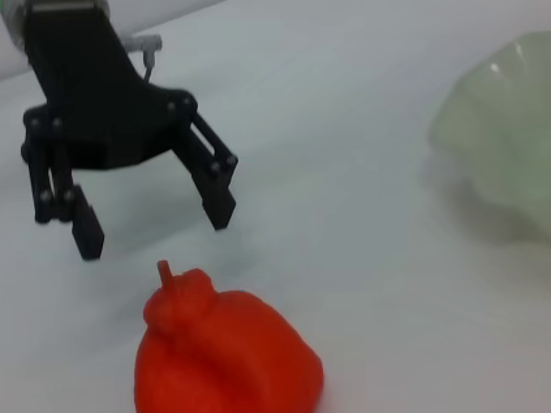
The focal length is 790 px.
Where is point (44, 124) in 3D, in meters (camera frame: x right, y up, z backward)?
(-0.114, 0.041, -0.388)

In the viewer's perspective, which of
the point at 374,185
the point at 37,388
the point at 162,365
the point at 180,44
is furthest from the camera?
the point at 180,44

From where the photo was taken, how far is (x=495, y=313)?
39.1 centimetres

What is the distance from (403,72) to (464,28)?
8.6 cm

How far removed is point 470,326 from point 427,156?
0.531ft

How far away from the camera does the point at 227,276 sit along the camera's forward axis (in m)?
0.464

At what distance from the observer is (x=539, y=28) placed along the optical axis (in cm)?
64.0

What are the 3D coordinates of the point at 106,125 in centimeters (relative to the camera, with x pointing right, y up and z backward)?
(-8.6, 4.1, -39.5)

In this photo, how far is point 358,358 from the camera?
386 millimetres

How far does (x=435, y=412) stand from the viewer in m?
0.350

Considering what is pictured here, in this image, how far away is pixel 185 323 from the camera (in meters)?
0.344

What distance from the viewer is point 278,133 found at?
0.599m

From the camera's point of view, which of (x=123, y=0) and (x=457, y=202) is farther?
(x=123, y=0)

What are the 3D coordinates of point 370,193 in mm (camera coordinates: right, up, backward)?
(60, 8, -503)

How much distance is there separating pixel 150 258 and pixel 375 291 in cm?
15.2

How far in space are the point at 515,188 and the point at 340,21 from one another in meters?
0.360

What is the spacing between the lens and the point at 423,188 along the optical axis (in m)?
0.493

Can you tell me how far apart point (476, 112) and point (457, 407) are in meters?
0.187

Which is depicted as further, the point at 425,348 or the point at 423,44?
the point at 423,44

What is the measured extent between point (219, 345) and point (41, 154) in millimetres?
138

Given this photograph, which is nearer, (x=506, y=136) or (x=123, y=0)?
(x=506, y=136)

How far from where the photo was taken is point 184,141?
42.2 centimetres

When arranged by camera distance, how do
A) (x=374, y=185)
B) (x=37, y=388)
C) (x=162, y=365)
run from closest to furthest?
(x=162, y=365) → (x=37, y=388) → (x=374, y=185)
